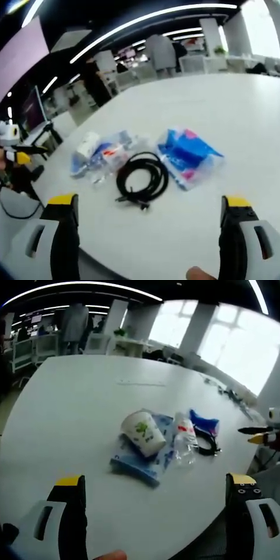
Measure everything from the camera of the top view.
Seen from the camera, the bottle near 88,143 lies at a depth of 0.328 metres.
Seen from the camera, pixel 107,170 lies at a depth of 0.271 metres.
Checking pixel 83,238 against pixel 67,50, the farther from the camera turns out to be pixel 67,50.
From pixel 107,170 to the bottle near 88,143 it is 0.108 metres.
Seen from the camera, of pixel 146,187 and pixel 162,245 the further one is pixel 146,187.
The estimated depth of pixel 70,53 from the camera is 3.293 metres.
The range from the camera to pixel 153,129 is 0.385 metres.
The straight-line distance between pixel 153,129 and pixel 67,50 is 4.970 metres.
